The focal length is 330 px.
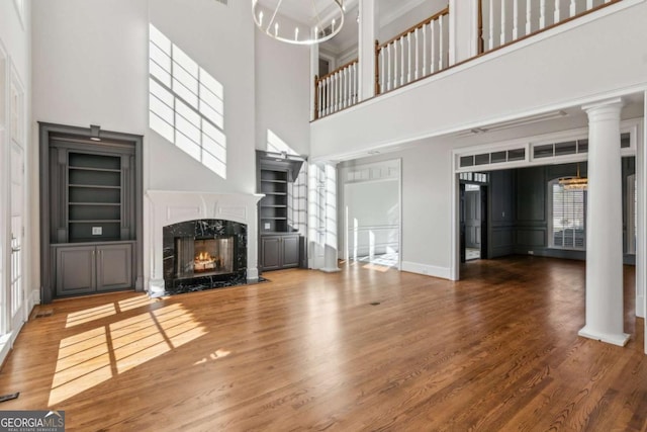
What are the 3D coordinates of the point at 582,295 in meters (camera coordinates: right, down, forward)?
(4.21, 1.30, 5.42)

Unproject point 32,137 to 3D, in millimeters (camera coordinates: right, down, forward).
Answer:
(-4231, -1148, 4855)

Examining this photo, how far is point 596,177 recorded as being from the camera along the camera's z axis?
358cm

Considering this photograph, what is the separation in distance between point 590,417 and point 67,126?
7.02 m

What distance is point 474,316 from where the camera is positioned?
437 cm

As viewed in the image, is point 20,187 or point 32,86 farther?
point 32,86

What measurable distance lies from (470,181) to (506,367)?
6757 millimetres

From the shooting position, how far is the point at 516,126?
553 cm

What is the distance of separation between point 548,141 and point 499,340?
11.2 feet

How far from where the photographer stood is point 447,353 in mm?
3211

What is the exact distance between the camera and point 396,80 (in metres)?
5.67

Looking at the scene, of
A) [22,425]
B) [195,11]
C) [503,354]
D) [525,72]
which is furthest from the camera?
[195,11]

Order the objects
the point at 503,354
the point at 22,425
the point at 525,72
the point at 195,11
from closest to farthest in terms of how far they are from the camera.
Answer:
the point at 22,425
the point at 503,354
the point at 525,72
the point at 195,11

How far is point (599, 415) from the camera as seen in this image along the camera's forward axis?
2266mm

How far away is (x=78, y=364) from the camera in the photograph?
9.76 feet

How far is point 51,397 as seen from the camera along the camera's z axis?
2434mm

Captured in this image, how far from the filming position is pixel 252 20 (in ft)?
22.2

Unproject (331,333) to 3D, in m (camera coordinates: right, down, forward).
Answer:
(0.09, 1.32, 3.76)

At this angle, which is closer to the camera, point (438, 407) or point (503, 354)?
point (438, 407)

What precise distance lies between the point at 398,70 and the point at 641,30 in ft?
13.4

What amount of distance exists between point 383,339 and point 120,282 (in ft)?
15.1

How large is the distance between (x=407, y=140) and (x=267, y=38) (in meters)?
4.11

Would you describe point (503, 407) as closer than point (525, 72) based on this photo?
Yes
